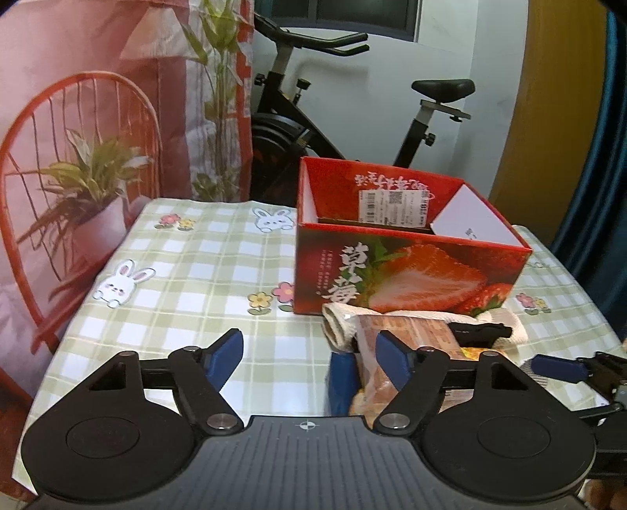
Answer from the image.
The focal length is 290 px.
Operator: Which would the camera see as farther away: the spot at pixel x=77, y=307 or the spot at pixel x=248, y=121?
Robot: the spot at pixel x=248, y=121
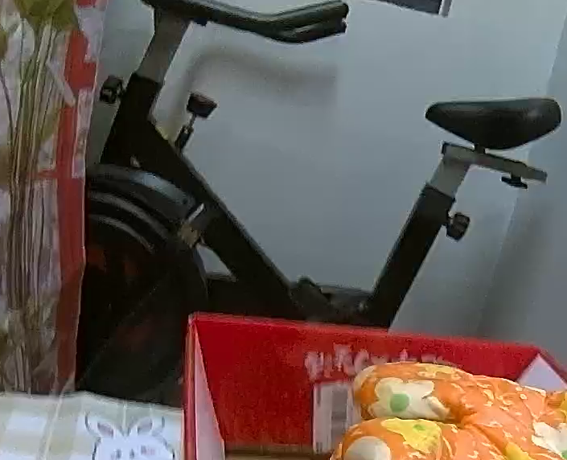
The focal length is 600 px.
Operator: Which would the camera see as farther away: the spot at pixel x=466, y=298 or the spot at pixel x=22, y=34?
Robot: the spot at pixel x=466, y=298
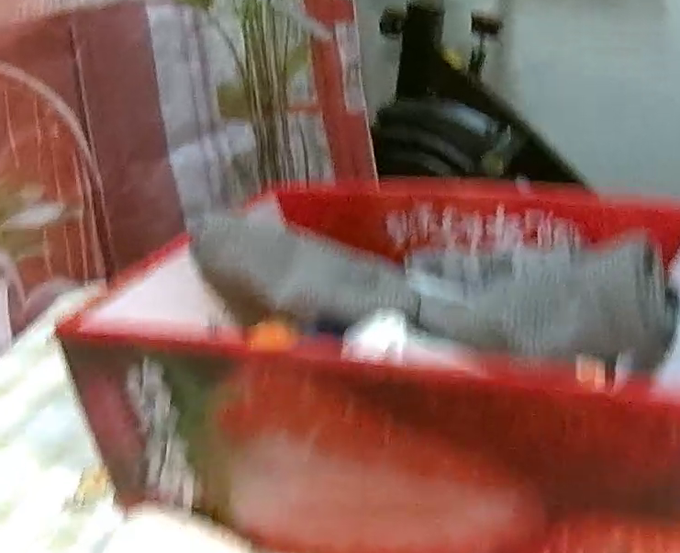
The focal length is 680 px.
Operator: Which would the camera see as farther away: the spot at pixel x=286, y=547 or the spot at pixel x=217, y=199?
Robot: the spot at pixel x=217, y=199
